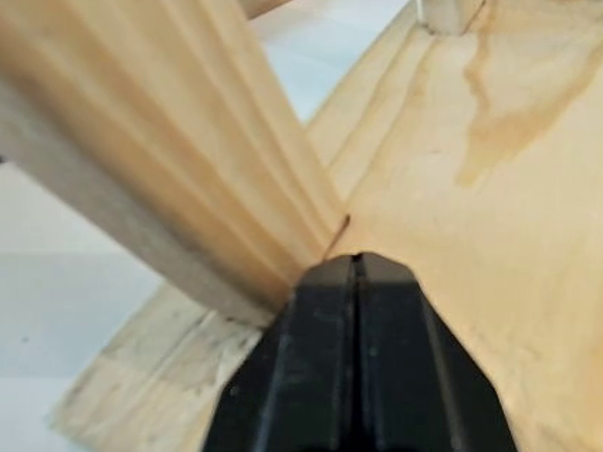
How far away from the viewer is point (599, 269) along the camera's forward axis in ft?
0.294

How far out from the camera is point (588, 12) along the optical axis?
16.3 cm

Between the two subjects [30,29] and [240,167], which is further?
[240,167]

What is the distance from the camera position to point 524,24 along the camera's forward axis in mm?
163

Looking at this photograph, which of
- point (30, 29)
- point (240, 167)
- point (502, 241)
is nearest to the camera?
point (30, 29)

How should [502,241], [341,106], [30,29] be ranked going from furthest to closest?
[341,106] > [502,241] > [30,29]

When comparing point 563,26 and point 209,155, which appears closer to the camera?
point 209,155

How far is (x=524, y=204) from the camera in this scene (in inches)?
4.13

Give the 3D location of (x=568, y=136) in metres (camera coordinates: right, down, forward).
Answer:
(0.076, -0.026, 0.119)

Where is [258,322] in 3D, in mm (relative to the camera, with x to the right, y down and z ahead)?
(-9, 20, 91)

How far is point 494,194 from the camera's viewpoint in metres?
0.109

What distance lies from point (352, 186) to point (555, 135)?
61mm

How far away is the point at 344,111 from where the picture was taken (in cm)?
14.2

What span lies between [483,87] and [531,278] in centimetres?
7.6

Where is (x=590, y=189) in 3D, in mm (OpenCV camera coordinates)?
(74, -10, 105)

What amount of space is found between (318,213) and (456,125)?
59 mm

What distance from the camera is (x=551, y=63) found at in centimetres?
14.5

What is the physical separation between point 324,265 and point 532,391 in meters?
0.046

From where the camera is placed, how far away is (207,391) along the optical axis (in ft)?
0.272

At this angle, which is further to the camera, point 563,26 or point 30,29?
point 563,26

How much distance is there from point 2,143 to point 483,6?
179mm

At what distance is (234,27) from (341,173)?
0.055 m

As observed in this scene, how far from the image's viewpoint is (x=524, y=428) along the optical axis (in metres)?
0.072
